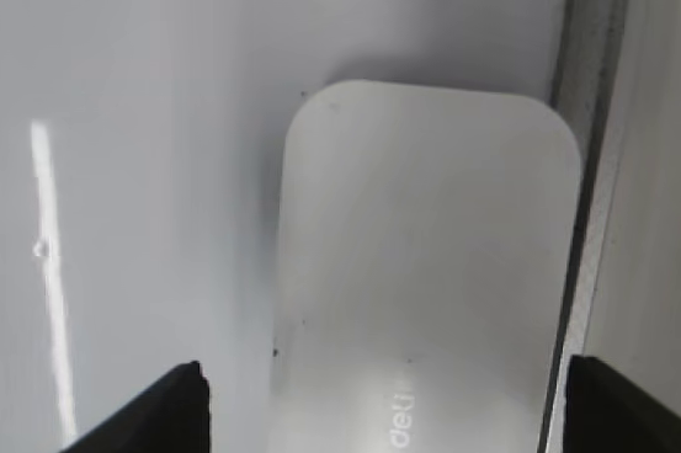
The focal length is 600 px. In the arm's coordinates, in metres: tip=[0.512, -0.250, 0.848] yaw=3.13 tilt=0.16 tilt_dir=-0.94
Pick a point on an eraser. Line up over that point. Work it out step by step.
Eraser: pixel (418, 357)
Where the gripper would land: (389, 359)
Error right in the picture ~ 0.007 m
Error up in the picture ~ 0.001 m
Picture right, in the arm's axes = (cos(yaw), sin(yaw)) = (cos(3.13), sin(3.13)) = (-1.000, 0.012)
Picture up, in the arm's axes = (-sin(yaw), cos(yaw)) = (-0.012, -1.000)
Move = error right * picture right + error up * picture up = 0.007 * (-1.000, 0.012) + 0.001 * (-0.012, -1.000) = (-0.007, -0.001) m
Goal = tip + move = (0.512, -0.250) + (-0.007, -0.001) = (0.505, -0.251) m
Distance to move = sqrt((-0.007)**2 + (-0.001)**2) = 0.007 m
Lined up before the move (within 0.02 m)? 0.007 < 0.02, so yes
